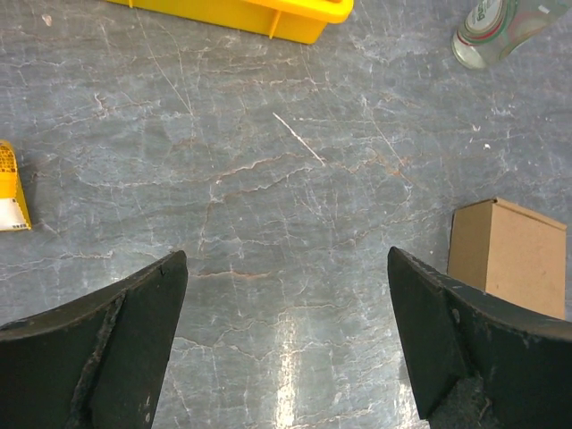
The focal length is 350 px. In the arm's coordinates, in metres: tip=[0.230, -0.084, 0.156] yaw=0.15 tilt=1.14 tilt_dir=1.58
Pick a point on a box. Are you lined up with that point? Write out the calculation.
Box: pixel (507, 252)
Going straight down, the gripper lands at: (235, 283)
Offset right in the image: about 0.235 m
Offset up in the image: about 0.025 m
Image right, in the arm's axes = (cos(yaw), sin(yaw)) = (cos(0.15), sin(0.15)) = (0.989, 0.149)
Image up, in the arm's axes = (-sin(yaw), cos(yaw)) = (-0.149, 0.989)
Move = offset right * image right + offset up * image up = 0.235 * (0.989, 0.149) + 0.025 * (-0.149, 0.989) = (0.229, 0.060) m
Goal = tip + move = (0.230, -0.084) + (0.229, 0.060) = (0.459, -0.024) m
Distance to move = sqrt(0.229^2 + 0.060^2) = 0.237 m
Lined up (within 0.02 m)? 0.237 >= 0.02, so no
